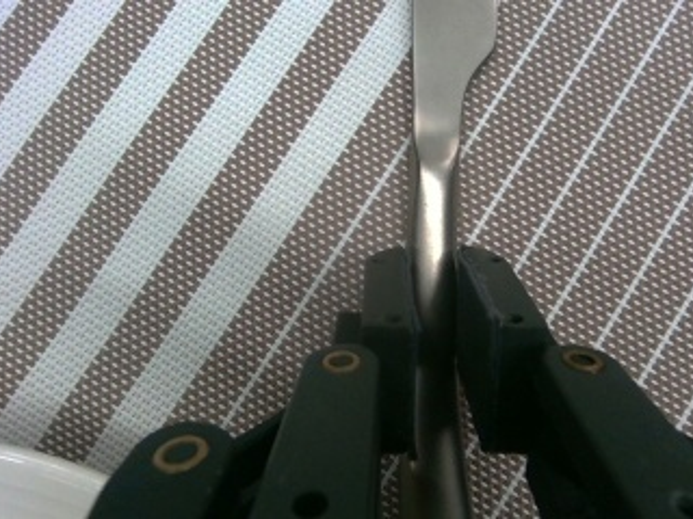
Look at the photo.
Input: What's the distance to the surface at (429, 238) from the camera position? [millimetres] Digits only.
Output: 92
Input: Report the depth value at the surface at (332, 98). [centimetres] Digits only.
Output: 11.6
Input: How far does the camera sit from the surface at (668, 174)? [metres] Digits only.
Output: 0.107
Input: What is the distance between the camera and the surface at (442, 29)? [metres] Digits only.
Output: 0.095
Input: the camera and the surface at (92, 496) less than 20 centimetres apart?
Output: Yes.
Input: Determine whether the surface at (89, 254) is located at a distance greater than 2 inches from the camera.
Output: Yes.
